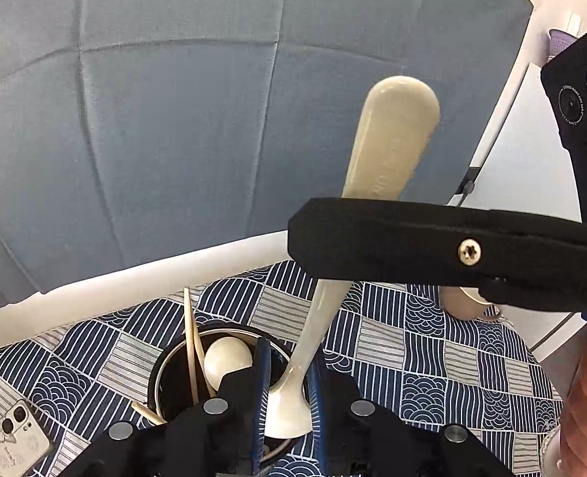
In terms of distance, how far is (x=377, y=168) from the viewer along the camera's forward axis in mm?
64

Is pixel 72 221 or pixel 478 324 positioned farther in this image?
pixel 478 324

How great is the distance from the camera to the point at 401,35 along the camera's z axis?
351mm

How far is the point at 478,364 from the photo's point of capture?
41.3cm

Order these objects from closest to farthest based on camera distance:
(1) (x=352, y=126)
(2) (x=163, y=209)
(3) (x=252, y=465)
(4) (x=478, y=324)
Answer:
(3) (x=252, y=465), (2) (x=163, y=209), (1) (x=352, y=126), (4) (x=478, y=324)

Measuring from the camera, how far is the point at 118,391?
11.07 inches

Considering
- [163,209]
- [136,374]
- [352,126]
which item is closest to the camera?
[136,374]

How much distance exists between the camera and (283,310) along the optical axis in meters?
0.423

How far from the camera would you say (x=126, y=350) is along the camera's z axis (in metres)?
0.321

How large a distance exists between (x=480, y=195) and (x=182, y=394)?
870 millimetres

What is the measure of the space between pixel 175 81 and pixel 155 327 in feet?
0.964

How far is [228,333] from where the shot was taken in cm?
21.0

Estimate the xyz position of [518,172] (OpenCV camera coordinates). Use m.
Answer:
(0.584, -0.189, 0.634)

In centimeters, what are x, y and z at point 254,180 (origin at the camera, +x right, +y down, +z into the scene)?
(-5.3, -8.0, 41.7)

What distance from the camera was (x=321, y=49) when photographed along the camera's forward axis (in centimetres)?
32.3

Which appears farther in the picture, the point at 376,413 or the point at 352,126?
the point at 352,126

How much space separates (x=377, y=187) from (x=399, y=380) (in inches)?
15.30

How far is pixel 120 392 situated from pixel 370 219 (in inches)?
13.95

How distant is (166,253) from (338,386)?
0.392 m

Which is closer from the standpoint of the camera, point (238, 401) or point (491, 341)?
point (238, 401)

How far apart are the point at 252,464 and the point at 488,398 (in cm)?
46.9

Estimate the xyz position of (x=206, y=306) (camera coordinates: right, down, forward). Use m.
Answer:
(-0.118, 0.090, 0.397)

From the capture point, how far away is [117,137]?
27.6cm
